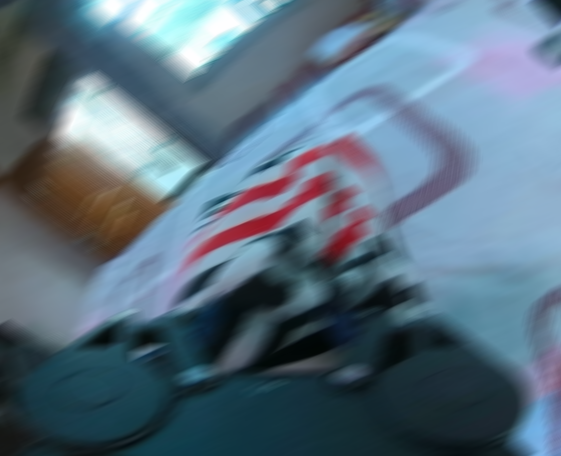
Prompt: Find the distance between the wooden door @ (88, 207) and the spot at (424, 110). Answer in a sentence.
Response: Taking depth into account, the wooden door @ (88, 207) and the spot at (424, 110) are 2.3 m apart.

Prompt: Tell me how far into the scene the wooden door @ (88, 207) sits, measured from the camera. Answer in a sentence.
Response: The wooden door @ (88, 207) is at a depth of 1.8 m.

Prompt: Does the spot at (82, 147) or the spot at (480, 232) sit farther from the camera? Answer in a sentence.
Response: Ranking the spot at (82, 147) and the spot at (480, 232) by depth, the farther comes out as the spot at (82, 147).

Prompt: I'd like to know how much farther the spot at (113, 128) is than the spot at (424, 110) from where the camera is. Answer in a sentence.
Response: From the camera, the spot at (113, 128) is more distant than the spot at (424, 110) by 2.8 m.

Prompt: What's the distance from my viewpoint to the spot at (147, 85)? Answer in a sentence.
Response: From the viewpoint of this photo, the spot at (147, 85) is 1.5 m away.

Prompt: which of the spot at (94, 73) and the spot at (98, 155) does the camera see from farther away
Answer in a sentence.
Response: Seen from the camera, of the spot at (94, 73) and the spot at (98, 155) the further one is the spot at (98, 155).

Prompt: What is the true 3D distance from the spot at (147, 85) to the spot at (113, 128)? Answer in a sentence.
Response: The actual distance between the spot at (147, 85) and the spot at (113, 128) is close to 2.2 m.

